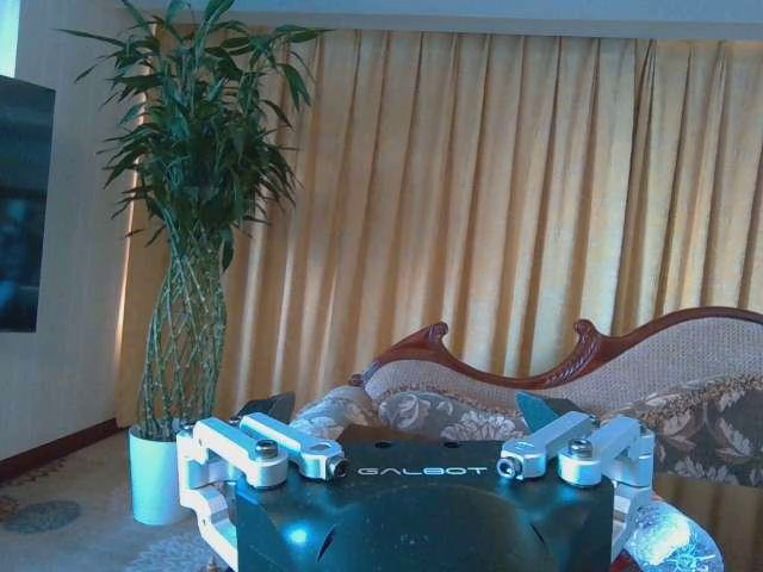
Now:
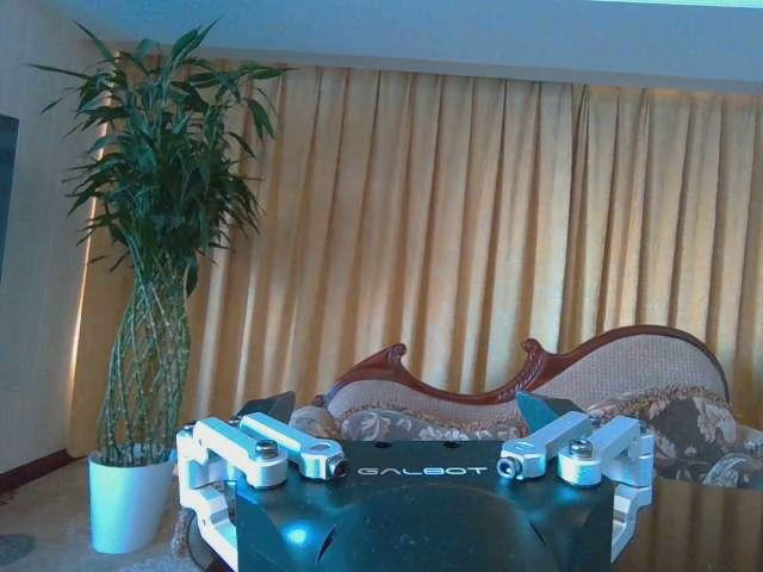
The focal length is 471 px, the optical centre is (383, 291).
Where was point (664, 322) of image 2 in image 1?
[734, 303]
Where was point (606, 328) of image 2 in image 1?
[666, 309]
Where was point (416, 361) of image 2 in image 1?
[458, 341]
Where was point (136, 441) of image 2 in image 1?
[174, 416]
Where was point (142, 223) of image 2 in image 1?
[177, 195]
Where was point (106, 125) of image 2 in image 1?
[142, 95]
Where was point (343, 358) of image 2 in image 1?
[383, 336]
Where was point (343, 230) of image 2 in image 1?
[383, 203]
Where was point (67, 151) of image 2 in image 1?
[106, 125]
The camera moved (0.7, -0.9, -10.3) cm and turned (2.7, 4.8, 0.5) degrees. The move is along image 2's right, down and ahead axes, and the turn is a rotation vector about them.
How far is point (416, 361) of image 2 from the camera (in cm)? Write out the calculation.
Match in image 1: (458, 341)
Lens distortion: small
With the camera's turn undone = (458, 341) rotated by (-2.7, -4.8, -0.5) degrees = (419, 362)
Shift in x = 419 - 416 = 3 px, too small to triangulate
Depth ≈ 251.9 cm
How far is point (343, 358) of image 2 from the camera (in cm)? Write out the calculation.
Match in image 1: (383, 336)
Lens distortion: small
With the camera's turn undone = (383, 336) rotated by (-2.7, -4.8, -0.5) degrees = (344, 359)
Shift in x = 344 - 343 = 1 px, too small to triangulate
Depth ≈ 254.6 cm
